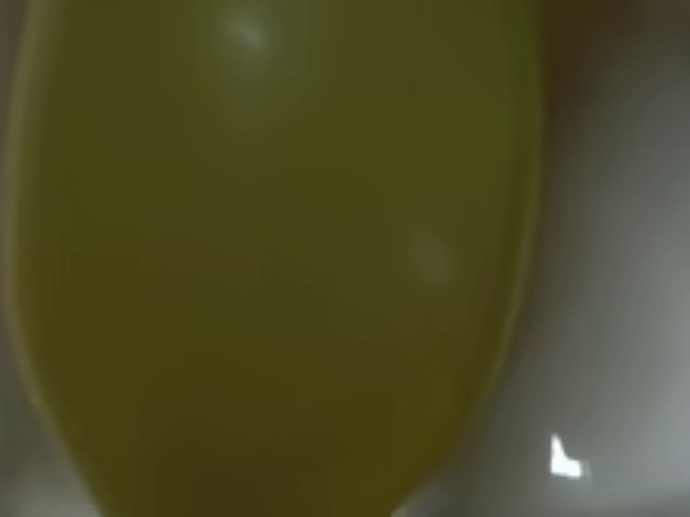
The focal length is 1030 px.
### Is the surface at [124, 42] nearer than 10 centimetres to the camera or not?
yes

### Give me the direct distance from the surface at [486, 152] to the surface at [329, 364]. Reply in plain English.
My estimate is 2.0 centimetres.

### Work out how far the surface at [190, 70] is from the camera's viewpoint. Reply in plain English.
I'd estimate 7.3 centimetres.

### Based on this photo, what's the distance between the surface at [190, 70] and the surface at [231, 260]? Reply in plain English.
Close to 1.4 centimetres.

